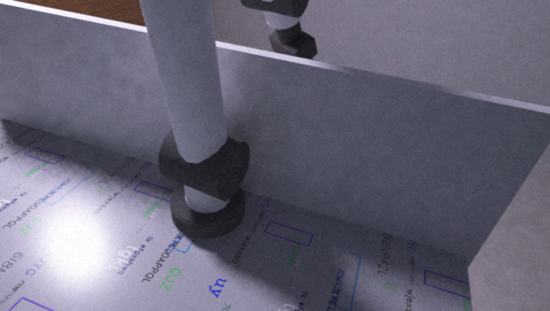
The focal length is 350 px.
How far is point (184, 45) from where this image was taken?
0.374 metres

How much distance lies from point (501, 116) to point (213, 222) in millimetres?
419

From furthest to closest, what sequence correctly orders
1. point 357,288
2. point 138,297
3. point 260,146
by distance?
point 260,146 > point 357,288 > point 138,297

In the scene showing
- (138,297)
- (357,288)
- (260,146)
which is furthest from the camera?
(260,146)

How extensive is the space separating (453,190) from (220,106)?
0.354 m

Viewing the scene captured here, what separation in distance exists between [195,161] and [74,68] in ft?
1.084

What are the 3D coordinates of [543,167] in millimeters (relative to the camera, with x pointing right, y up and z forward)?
(1755, -78, 2310)

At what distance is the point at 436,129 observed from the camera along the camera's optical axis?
1.550ft

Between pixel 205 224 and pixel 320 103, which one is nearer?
pixel 320 103

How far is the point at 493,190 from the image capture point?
1.619 feet

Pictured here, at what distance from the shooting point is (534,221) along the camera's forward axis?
6.238 ft

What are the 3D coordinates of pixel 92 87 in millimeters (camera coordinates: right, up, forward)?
(-333, 125, 646)

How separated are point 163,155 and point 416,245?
0.430 m

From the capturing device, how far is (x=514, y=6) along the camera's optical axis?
7.632 feet

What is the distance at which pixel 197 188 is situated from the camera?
0.519m

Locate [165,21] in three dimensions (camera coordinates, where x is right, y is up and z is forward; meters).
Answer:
(-0.109, 0.134, 0.354)

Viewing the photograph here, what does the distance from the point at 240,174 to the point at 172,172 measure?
10.3cm

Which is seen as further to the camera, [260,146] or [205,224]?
[260,146]

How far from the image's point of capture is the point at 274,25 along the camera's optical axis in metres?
0.670

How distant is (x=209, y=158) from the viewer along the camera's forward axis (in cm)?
49.2

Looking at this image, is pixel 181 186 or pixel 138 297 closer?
pixel 138 297

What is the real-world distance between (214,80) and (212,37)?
5.0 centimetres

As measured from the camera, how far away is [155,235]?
56.4 centimetres
